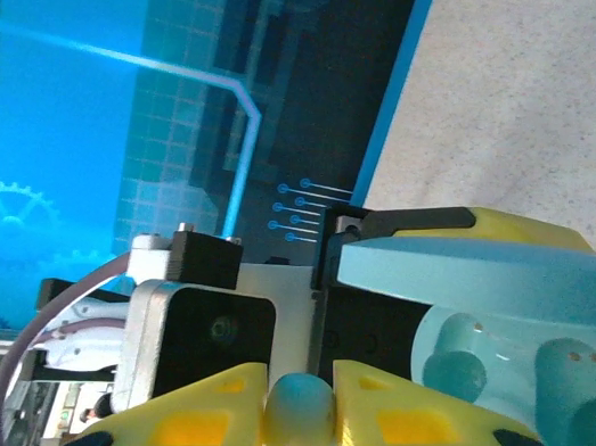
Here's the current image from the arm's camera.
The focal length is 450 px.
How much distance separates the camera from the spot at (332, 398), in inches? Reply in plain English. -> The camera is separated from the spot at (332, 398) by 3.4 inches.
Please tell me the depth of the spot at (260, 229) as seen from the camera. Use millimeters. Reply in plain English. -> The distance between the lens and the spot at (260, 229) is 837 millimeters.
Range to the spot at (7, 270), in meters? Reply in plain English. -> The spot at (7, 270) lies at roughly 0.752 meters from the camera.
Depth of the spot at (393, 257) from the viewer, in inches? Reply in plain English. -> The spot at (393, 257) sits 3.1 inches from the camera.
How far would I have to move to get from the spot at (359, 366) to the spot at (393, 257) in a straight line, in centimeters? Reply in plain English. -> Going straight from the spot at (359, 366) to the spot at (393, 257) covers 2.3 centimeters.
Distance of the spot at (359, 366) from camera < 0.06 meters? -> nope
